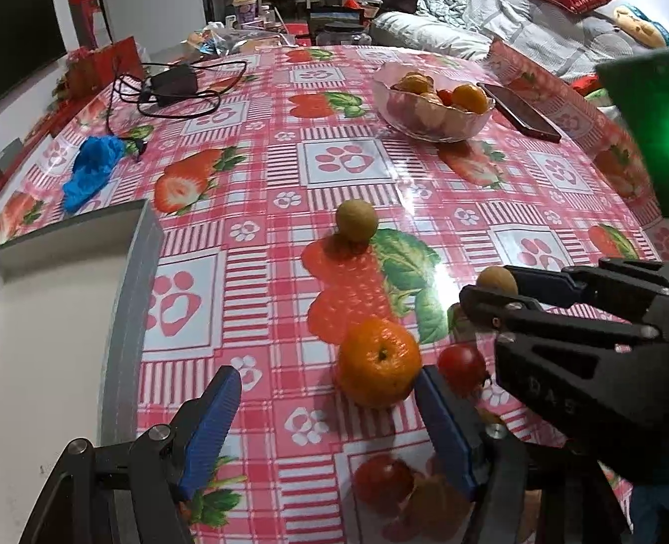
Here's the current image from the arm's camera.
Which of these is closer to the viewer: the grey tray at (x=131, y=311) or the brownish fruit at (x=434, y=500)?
the brownish fruit
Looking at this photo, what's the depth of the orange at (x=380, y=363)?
11.4cm
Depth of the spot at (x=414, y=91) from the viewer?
26.5cm
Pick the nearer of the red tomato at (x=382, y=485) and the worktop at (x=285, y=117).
the red tomato
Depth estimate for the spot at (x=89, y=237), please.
17.0cm
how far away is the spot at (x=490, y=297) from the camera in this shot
13.4cm
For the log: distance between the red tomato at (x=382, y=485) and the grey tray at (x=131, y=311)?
14.6cm
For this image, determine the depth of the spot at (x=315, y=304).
16.2cm
